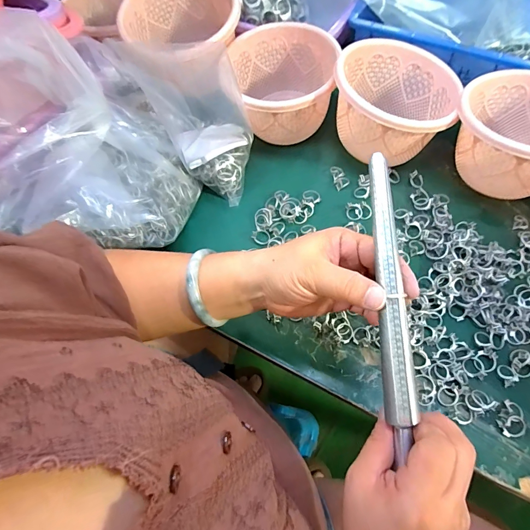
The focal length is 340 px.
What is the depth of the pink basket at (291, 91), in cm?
44.6
